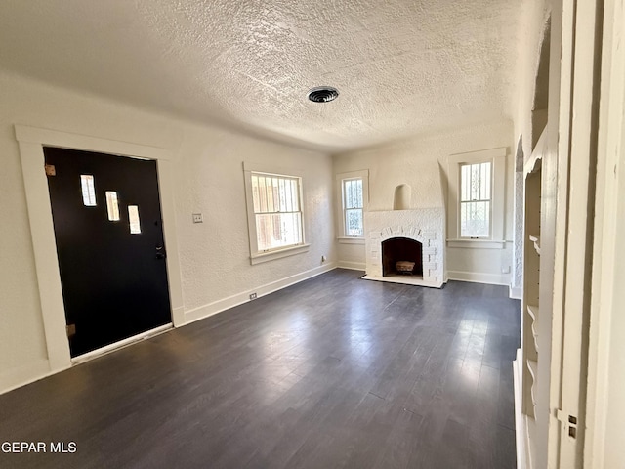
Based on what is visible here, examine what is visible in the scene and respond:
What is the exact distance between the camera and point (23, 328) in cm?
218

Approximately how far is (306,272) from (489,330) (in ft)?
10.0

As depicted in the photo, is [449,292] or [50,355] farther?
[449,292]

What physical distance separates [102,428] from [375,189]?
4.76 m

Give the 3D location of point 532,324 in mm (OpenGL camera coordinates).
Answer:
(1097, -450, -1318)

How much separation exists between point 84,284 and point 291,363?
6.80 ft

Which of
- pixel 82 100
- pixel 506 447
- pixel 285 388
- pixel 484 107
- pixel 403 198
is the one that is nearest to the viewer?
pixel 506 447

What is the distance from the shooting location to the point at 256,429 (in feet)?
5.30

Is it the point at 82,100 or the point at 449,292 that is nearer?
the point at 82,100

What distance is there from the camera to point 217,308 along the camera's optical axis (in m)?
3.55

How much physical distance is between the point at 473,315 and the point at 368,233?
2.32 m

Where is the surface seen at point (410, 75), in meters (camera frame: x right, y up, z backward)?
(0.86, 1.39, -2.32)

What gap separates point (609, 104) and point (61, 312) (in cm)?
343

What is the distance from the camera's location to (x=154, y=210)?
2.95 meters

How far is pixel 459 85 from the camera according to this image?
2.55 m

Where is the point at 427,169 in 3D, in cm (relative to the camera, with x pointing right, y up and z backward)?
(196, 111, -452)

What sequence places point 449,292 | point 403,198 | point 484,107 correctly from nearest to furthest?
point 484,107, point 449,292, point 403,198

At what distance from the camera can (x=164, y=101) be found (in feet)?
8.59

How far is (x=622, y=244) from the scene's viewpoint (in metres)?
0.47

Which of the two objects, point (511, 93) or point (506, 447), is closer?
point (506, 447)

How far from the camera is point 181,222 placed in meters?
3.17

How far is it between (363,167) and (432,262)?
2.26 meters

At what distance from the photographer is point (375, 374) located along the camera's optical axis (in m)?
2.08
